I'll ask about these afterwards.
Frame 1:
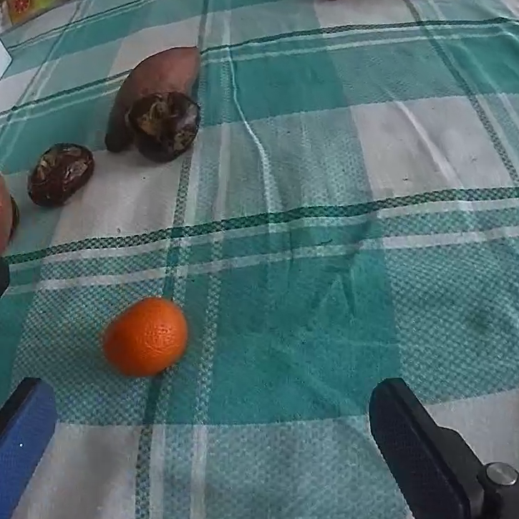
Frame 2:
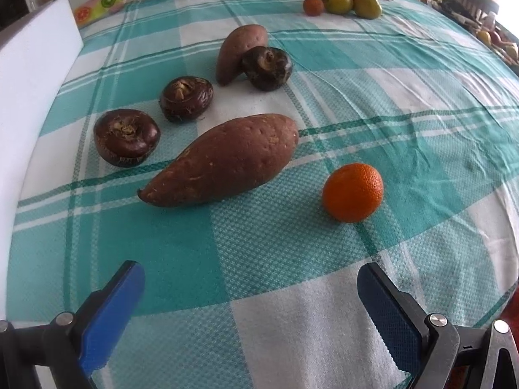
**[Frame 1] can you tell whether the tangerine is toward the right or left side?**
Left

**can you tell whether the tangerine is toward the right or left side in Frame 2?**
Right

